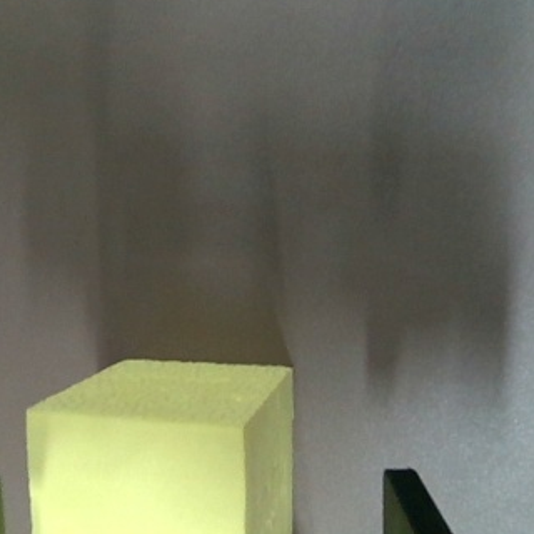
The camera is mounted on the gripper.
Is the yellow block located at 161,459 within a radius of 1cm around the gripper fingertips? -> No.
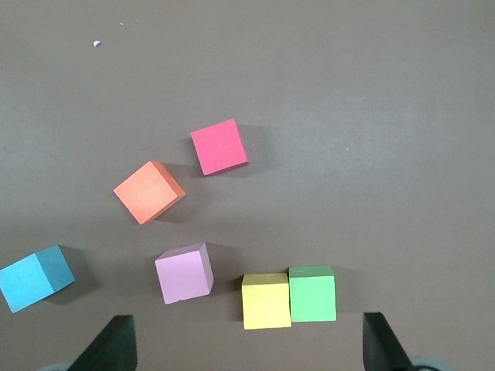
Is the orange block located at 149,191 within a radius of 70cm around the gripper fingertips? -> Yes.
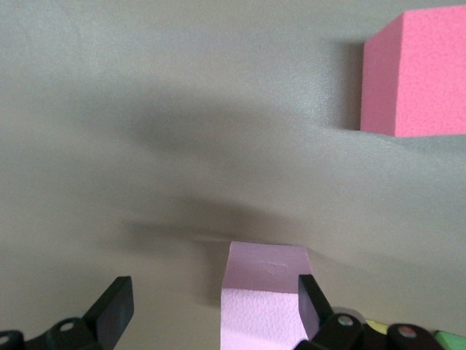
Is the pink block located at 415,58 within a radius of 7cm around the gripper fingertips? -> No.
